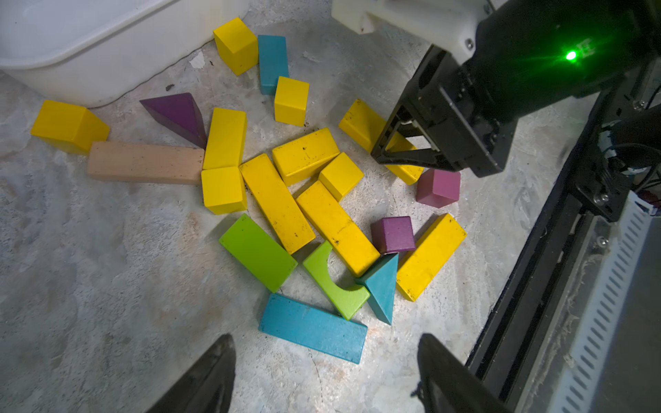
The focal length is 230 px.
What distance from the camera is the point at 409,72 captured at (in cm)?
28.9

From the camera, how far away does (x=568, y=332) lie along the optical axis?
0.244m

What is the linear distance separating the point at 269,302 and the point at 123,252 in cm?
13.0

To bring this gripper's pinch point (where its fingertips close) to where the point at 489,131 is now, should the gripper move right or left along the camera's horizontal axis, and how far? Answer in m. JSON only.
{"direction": "right", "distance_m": 0.094}

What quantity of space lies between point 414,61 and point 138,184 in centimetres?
33.3

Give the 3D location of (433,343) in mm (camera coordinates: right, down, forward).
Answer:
(39, 45, 84)

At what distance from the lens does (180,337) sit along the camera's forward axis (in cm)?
19.0

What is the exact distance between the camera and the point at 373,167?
25.2 cm

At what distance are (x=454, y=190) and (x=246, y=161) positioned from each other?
0.207 m

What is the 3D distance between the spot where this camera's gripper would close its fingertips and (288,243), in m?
0.117

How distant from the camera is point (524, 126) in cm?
30.4

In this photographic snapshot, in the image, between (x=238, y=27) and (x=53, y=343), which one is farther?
(x=238, y=27)

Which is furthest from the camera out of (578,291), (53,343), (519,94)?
(578,291)

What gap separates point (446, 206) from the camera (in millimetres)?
257

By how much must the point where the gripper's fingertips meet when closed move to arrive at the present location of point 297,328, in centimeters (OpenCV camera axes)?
(-2.4, 4.2, 9.9)

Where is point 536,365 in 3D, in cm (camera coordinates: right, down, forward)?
(21.1, 14.5, 23.1)

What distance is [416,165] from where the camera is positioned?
0.643ft

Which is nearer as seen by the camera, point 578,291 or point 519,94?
point 519,94

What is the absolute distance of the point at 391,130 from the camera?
188mm

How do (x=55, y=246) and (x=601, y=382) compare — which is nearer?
(x=55, y=246)

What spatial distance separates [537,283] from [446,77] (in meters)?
0.257

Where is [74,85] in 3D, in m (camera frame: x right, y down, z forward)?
(-0.196, -0.092, 0.180)

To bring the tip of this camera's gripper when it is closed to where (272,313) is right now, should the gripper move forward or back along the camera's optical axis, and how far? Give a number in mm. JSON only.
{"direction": "forward", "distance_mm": 97}

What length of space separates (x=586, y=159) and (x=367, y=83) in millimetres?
295

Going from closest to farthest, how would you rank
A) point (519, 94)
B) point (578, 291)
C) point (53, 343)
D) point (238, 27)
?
point (519, 94) → point (53, 343) → point (238, 27) → point (578, 291)

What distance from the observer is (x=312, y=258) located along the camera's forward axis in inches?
7.56

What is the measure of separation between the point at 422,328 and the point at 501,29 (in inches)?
8.67
